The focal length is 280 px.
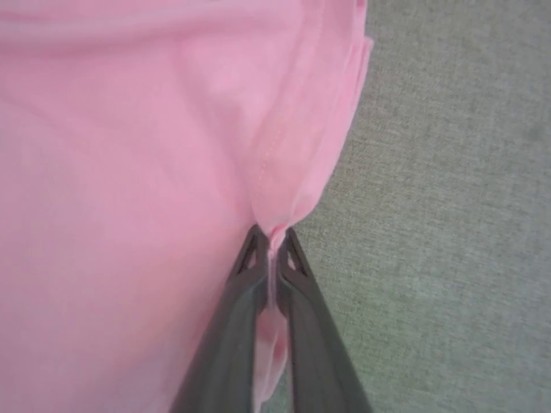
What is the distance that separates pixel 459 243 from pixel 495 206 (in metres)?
0.020

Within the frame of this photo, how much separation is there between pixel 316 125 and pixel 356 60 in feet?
0.098

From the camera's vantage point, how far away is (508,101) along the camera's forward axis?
0.114 metres

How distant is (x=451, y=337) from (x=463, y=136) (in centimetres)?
7.6

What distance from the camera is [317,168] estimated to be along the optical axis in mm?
101

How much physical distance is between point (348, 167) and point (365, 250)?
0.031 m

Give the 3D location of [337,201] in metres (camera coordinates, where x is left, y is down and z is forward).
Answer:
(-0.023, -0.002, 0.107)

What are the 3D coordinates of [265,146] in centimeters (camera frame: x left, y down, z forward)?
(0.4, -2.2, 10.2)

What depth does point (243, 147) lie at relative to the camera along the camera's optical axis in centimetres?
10.2

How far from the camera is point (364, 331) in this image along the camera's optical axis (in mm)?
105

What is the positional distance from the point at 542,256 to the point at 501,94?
0.065 meters

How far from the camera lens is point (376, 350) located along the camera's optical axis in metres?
0.105

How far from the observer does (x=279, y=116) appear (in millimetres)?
104

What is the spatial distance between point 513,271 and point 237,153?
112 mm

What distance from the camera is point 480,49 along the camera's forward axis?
0.380 ft

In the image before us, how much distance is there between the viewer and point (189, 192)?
10.0 cm

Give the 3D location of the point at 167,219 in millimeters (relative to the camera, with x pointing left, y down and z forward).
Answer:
(38, 5, 98)

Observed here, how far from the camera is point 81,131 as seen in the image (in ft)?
0.326
